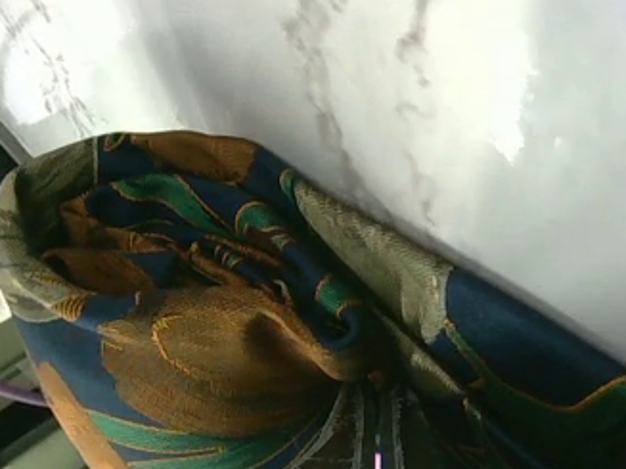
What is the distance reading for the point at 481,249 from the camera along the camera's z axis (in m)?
0.104

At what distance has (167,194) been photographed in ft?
0.493

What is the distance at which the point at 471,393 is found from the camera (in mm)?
112

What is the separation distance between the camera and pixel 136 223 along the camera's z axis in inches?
5.98

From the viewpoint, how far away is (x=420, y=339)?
0.395ft

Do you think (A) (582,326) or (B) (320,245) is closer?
(A) (582,326)

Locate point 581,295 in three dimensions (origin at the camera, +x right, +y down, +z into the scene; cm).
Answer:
(3.3, 0.8, 9.0)

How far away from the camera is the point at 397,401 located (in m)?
0.125

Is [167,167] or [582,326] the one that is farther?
[167,167]

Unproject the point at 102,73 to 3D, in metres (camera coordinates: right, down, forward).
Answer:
(-0.057, -0.044, 0.217)

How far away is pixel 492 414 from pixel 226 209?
0.064 meters

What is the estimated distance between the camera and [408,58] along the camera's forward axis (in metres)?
0.094

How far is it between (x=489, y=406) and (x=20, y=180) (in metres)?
0.104

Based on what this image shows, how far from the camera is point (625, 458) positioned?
0.092 meters

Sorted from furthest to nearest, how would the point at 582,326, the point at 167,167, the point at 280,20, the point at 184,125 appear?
the point at 184,125 > the point at 167,167 > the point at 280,20 > the point at 582,326

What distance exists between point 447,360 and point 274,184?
0.050 metres

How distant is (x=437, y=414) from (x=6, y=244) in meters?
0.085

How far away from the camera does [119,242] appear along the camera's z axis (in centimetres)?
14.8

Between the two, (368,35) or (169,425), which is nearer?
(368,35)

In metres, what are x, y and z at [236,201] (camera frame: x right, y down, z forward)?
(-0.014, -0.006, 0.145)

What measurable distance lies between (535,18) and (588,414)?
52 mm

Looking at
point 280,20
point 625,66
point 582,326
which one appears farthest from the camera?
point 280,20

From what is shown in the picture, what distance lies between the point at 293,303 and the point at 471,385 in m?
0.034
